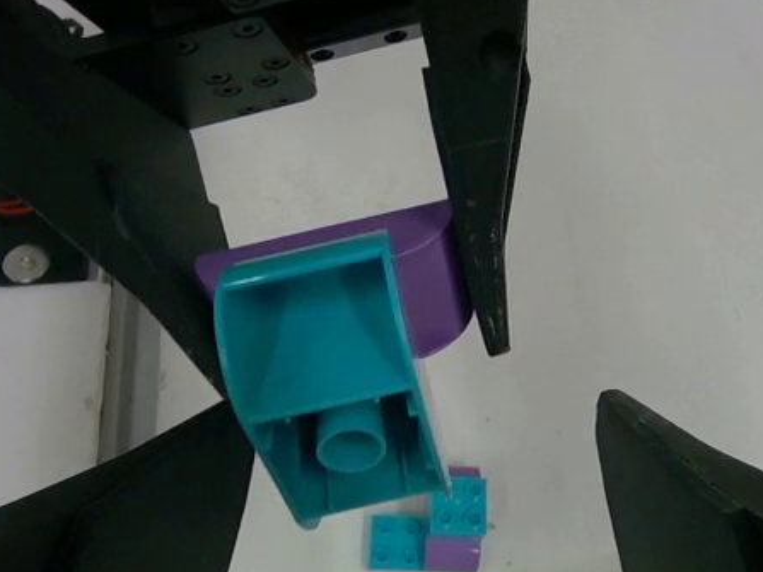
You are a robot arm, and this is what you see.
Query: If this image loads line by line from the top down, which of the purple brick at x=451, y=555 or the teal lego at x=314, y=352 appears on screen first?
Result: The teal lego.
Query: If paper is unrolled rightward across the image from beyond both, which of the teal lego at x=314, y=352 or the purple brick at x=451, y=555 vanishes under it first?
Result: The teal lego.
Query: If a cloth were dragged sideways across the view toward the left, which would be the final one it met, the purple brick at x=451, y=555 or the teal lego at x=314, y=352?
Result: The teal lego.
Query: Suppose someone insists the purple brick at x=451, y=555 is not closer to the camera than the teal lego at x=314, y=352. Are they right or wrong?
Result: Right.
